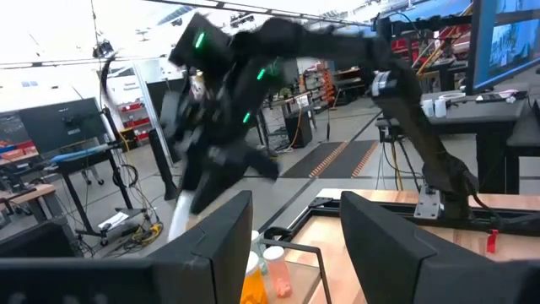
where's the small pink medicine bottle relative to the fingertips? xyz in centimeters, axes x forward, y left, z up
[23.2, 0.2, -12.7]
